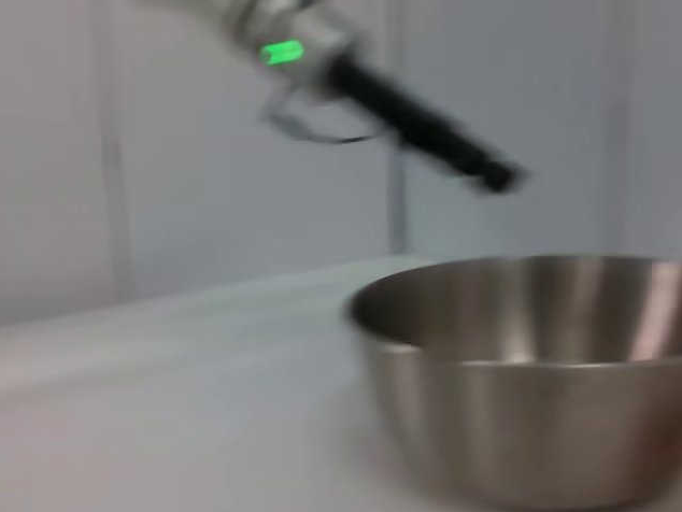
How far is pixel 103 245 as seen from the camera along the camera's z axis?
0.831m

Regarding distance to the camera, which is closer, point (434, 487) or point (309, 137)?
point (434, 487)

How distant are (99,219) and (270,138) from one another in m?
0.248

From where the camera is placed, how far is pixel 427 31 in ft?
3.008

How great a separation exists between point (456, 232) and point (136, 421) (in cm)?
54.7

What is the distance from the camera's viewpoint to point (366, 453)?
46.7cm

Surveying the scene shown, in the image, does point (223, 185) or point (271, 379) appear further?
point (223, 185)

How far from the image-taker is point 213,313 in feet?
2.643

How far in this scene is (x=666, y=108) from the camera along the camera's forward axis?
1.999ft

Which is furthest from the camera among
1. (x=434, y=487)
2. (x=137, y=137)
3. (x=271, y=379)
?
(x=137, y=137)

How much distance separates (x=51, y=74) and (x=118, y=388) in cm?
39.8

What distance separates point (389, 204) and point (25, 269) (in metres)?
0.503

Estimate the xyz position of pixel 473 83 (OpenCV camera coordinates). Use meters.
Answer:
(0.176, -0.228, 0.863)

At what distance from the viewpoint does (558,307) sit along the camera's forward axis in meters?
0.489

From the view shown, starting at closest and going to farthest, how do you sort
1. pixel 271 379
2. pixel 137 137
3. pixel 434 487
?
pixel 434 487, pixel 271 379, pixel 137 137

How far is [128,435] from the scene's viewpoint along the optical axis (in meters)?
0.518

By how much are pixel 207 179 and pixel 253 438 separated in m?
0.458

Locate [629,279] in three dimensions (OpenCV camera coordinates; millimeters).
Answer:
(201, 16, 455)

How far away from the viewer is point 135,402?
57.5 centimetres

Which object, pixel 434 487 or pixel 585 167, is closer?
pixel 434 487

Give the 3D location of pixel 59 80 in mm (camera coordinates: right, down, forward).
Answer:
(-330, -207, 778)

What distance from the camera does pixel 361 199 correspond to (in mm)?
975

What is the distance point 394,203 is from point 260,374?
17.80 inches
